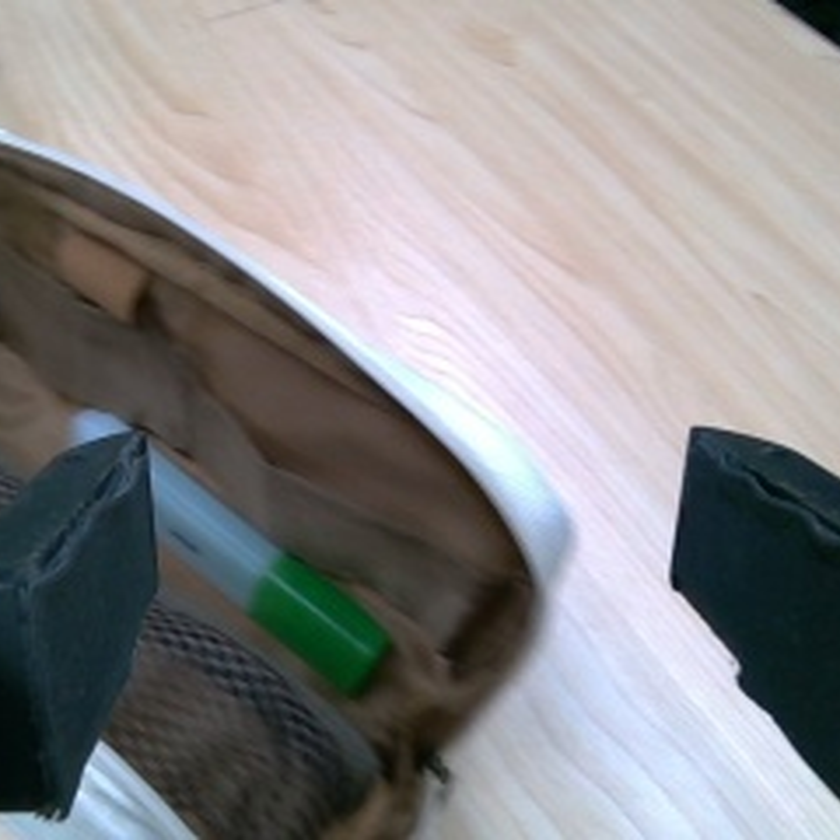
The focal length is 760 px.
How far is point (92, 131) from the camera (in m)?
0.342
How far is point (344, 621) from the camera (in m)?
0.211
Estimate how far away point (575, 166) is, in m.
0.356
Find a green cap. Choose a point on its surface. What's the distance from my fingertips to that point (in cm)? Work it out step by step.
Where the fingertips would meet: at (409, 463), depth ≈ 11.2 cm
Green cap: at (306, 610), depth ≈ 21.3 cm
Ahead = object depth − fingertip depth = 21.3 − 11.2 = 10.1 cm
Right of the fingertips ≈ -2.1 cm
Down from the fingertips ≈ 4.7 cm
Distance = √(ahead² + right² + down²) = √(10.1² + (-2.1)² + 4.7²) = 11.3 cm
